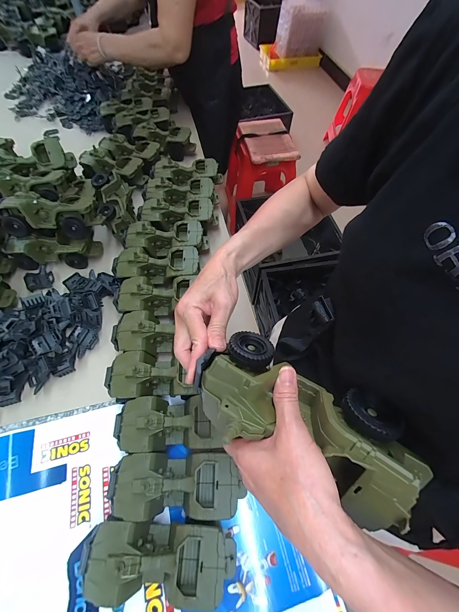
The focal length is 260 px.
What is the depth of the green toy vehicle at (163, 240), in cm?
60.3
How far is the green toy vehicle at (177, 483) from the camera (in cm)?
38.7
